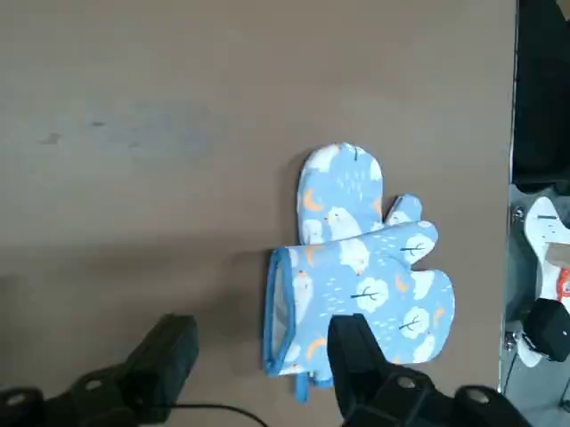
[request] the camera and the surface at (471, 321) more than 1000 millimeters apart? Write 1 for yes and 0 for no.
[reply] 0
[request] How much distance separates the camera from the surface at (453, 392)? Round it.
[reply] 50 centimeters.
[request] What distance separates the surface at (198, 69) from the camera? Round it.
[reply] Approximately 31 centimeters.
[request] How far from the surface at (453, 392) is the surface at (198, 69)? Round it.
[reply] approx 54 centimeters
